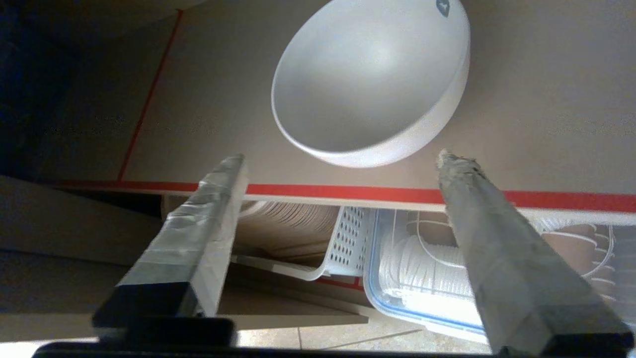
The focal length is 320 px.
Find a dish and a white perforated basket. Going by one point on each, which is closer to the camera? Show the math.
Dish: pixel (370, 84), depth ~ 21.6 cm
White perforated basket: pixel (348, 239), depth ~ 51.0 cm
Comparison: 21.6 < 51.0
Closer to the camera: dish
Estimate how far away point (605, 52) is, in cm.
17.3
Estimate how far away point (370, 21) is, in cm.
20.6
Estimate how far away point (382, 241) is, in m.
0.41
